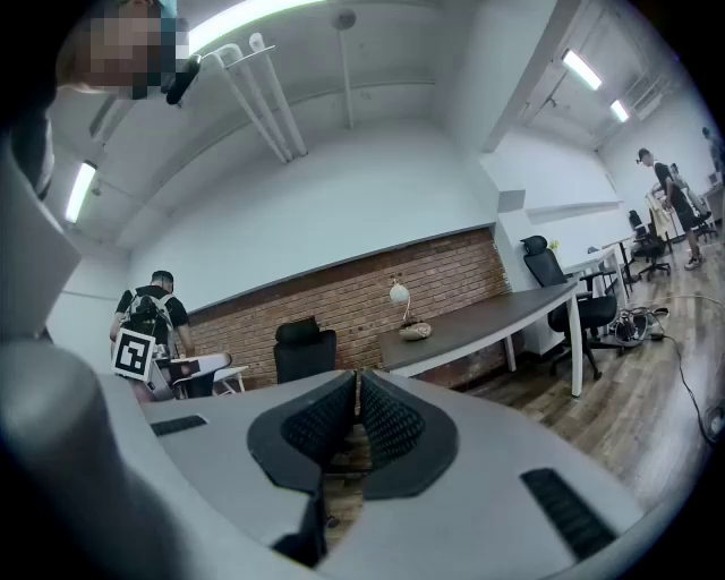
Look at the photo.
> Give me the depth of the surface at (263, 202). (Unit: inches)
60.2 in
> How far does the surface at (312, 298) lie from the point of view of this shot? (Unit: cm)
149.4 cm
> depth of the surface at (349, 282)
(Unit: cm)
150.0 cm
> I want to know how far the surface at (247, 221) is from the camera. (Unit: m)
1.504 m
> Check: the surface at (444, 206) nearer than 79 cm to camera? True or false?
false
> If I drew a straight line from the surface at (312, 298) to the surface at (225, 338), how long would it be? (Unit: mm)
1079 mm
